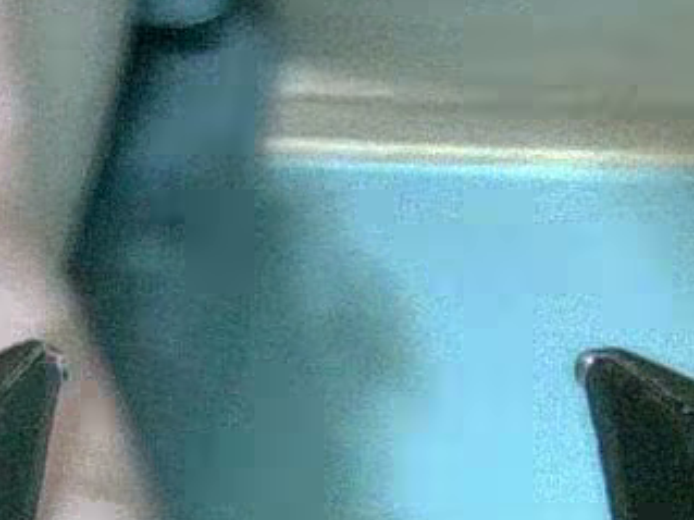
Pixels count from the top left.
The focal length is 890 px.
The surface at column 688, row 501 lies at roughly 92 mm from the camera.
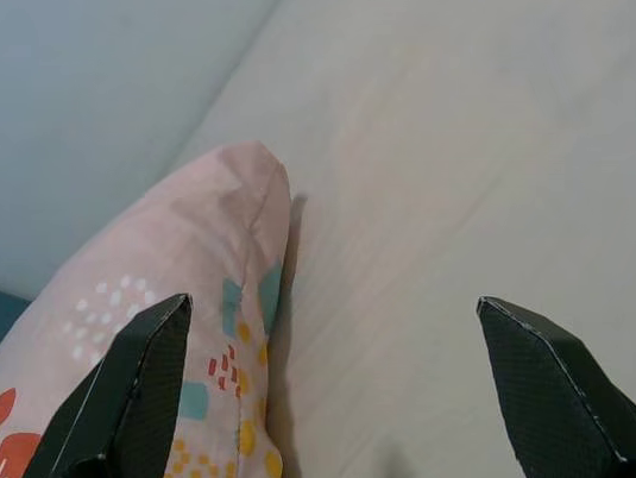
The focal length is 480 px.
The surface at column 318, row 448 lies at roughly 247 mm from the camera.
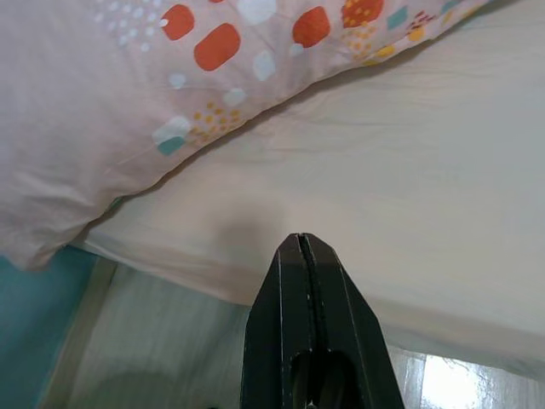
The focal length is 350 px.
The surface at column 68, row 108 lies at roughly 290 mm from the camera.
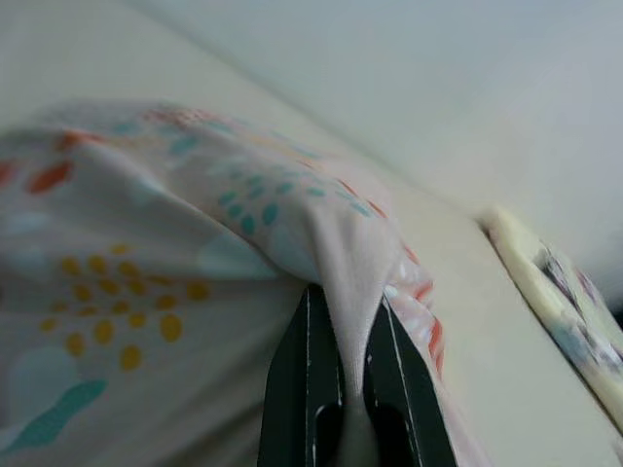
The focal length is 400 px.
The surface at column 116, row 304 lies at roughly 127 mm from the camera.
